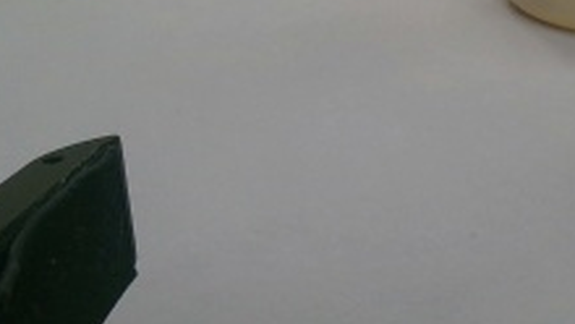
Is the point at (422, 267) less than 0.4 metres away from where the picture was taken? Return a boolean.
True

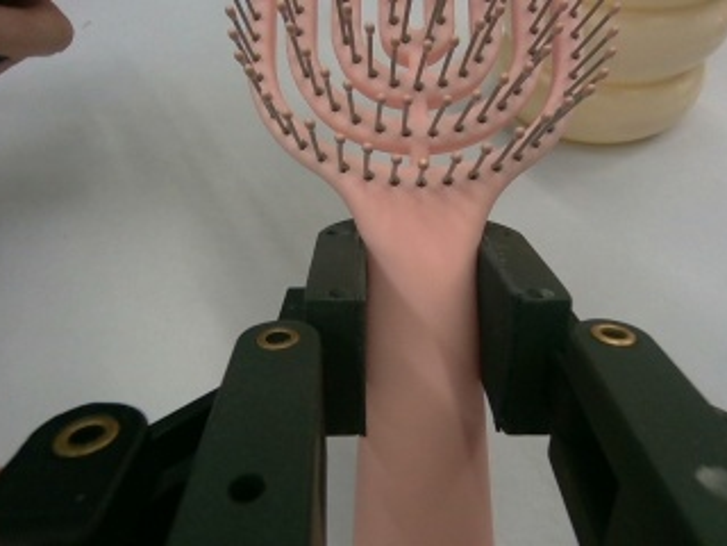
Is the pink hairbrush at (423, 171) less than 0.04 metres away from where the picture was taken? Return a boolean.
False

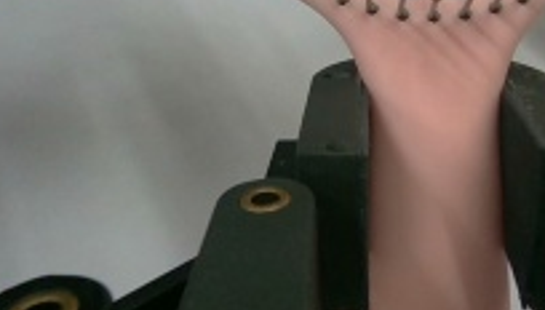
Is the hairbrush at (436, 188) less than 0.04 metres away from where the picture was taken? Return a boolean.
False

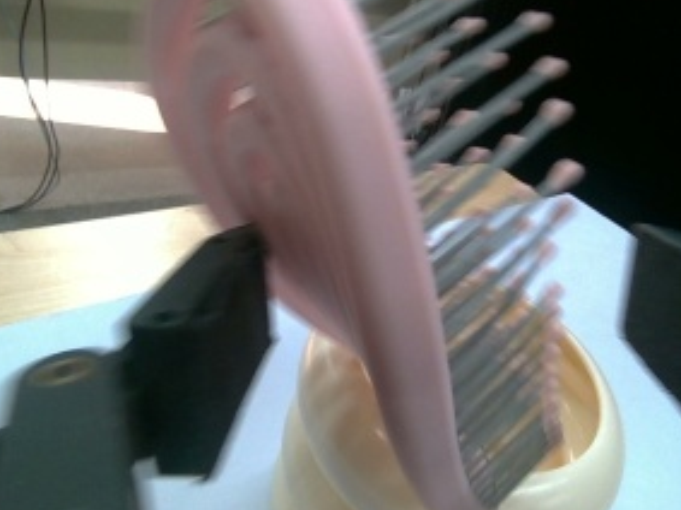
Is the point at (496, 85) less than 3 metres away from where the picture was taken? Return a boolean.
True

